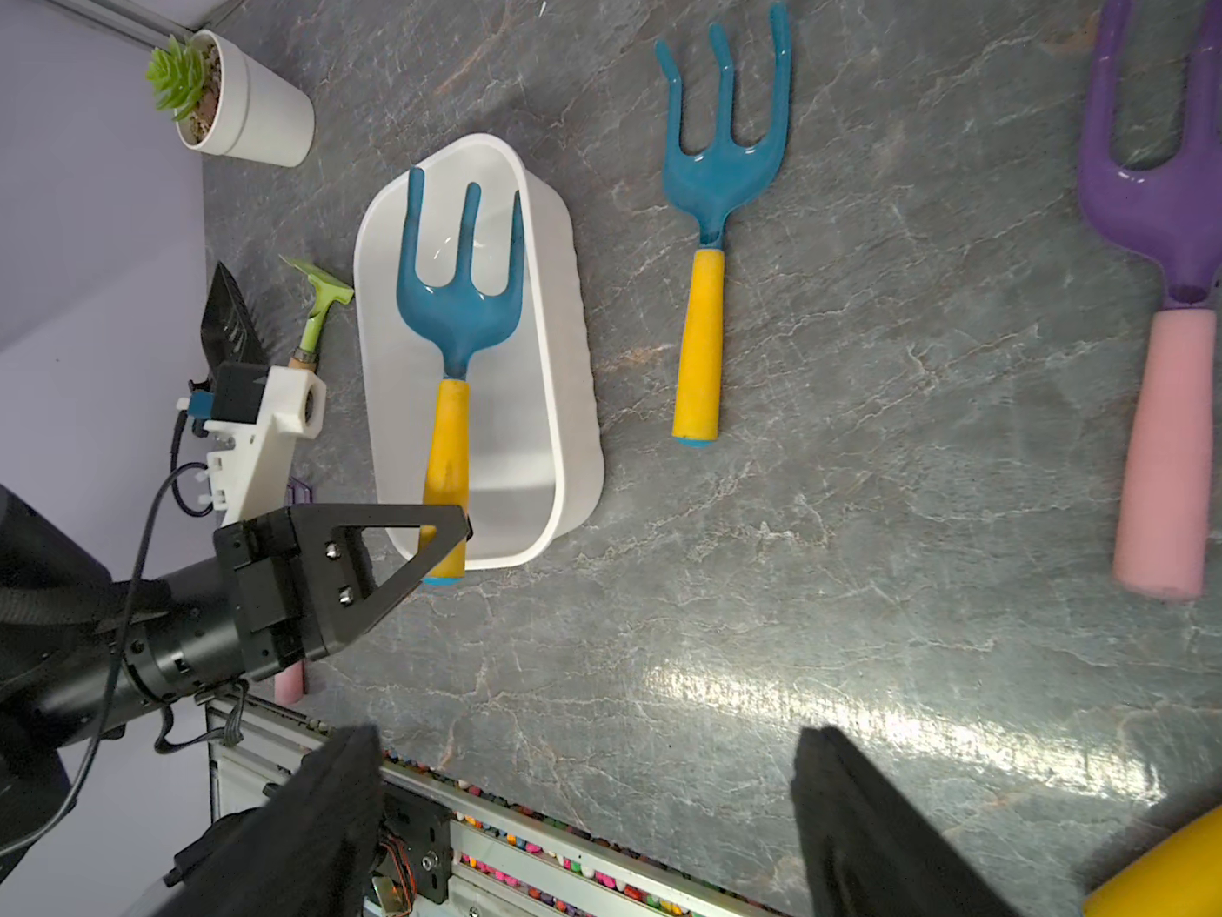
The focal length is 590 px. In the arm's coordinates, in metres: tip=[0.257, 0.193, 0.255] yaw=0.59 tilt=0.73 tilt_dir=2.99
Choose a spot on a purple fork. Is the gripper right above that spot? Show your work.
Purple fork: pixel (1188, 213)
Spot straight below the gripper: (847, 542)
Gap right in the picture ≈ 0.122 m
Gap up in the picture ≈ 0.130 m
Picture right, in the arm's axes = (cos(yaw), sin(yaw)) = (cos(0.59), sin(0.59)) = (0.831, 0.556)
Picture up, in the arm's axes = (-sin(yaw), cos(yaw)) = (-0.556, 0.831)
Move = gap right · picture right + gap up · picture up = 0.122 · (0.831, 0.556) + 0.130 · (-0.556, 0.831) = (0.029, 0.176) m
Target = tip + move = (0.257, 0.193) + (0.029, 0.176) = (0.286, 0.369) m
Length of the move = √(0.029² + 0.176²) = 0.178 m
Lined up (within 0.02 m)? 0.178 ≥ 0.02, so no
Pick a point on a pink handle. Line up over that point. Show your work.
Pink handle: pixel (1171, 445)
Spot straight below the gripper: (847, 542)
Gap right in the picture ≈ 0.115 m
Gap up in the picture ≈ 0.048 m
Picture right, in the arm's axes = (cos(yaw), sin(yaw)) = (cos(0.59), sin(0.59)) = (0.831, 0.556)
Picture up, in the arm's axes = (-sin(yaw), cos(yaw)) = (-0.556, 0.831)
Move = gap right · picture right + gap up · picture up = 0.115 · (0.831, 0.556) + 0.048 · (-0.556, 0.831) = (0.069, 0.104) m
Target = tip + move = (0.257, 0.193) + (0.069, 0.104) = (0.326, 0.297) m
Length of the move = √(0.069² + 0.104²) = 0.125 m
Lined up to begin with (within 0.02 m)? 0.125 ≥ 0.02, so no
